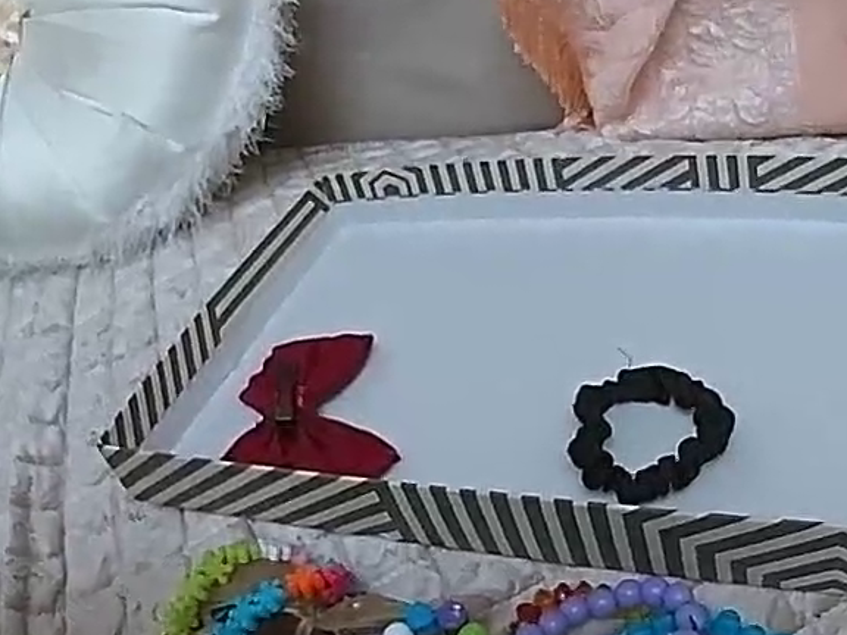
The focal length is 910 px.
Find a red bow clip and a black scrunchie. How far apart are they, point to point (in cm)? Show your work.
Red bow clip: pixel (296, 377), depth ≈ 40.2 cm
Black scrunchie: pixel (640, 382), depth ≈ 35.3 cm
Offset in the image plane ≈ 14.5 cm
Depth offset = 40.2 - 35.3 = 4.9 cm
Total distance = √(offset in the image plane² + depth offset²) = √(14.5² + 4.9²) = 15.3 cm
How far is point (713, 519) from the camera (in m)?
0.27
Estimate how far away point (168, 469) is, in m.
0.36
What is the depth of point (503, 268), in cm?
45.4
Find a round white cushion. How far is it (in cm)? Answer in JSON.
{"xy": [91, 18], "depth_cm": 52.5}
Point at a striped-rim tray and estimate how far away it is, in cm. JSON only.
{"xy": [215, 369], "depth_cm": 44.2}
